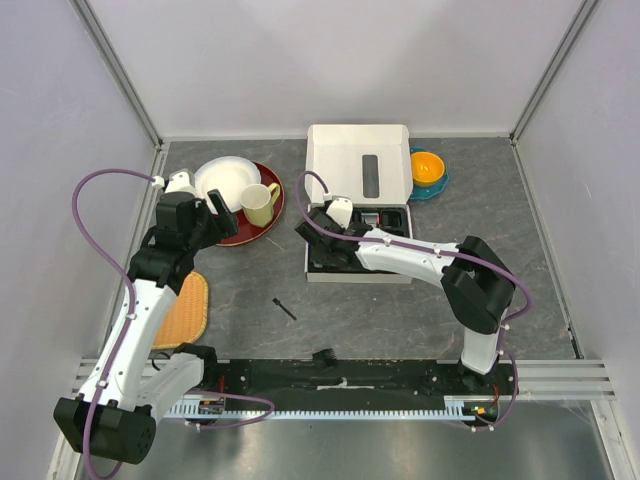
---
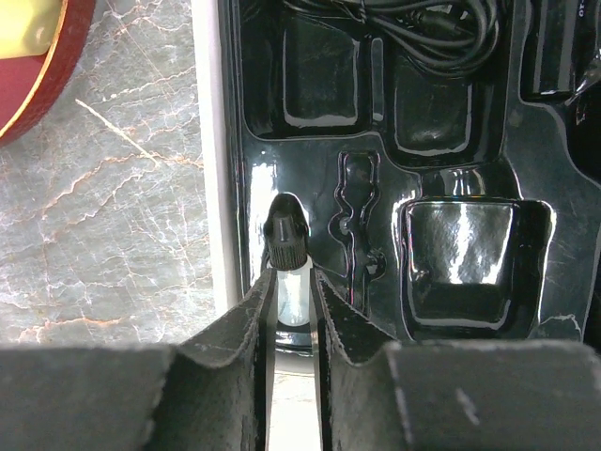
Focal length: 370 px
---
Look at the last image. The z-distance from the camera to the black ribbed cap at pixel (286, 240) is 139mm.
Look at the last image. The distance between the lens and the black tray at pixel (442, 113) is 162mm.
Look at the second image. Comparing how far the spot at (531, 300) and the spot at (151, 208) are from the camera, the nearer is the spot at (531, 300).
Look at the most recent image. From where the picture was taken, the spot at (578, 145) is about 130mm away.
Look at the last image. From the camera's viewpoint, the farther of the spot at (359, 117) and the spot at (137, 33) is the spot at (137, 33).
